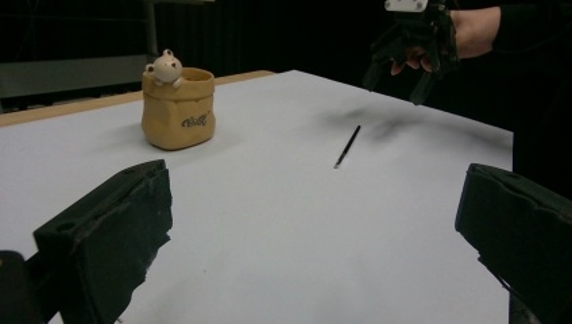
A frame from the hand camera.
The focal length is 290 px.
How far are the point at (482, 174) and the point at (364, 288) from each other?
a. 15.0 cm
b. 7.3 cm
a.
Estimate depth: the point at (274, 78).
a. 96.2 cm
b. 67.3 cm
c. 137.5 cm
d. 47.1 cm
b.
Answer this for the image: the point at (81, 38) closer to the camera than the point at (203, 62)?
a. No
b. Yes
b.
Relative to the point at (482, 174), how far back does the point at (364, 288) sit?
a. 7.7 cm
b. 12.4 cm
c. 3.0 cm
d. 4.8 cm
b.
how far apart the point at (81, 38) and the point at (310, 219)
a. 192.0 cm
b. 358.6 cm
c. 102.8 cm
a.
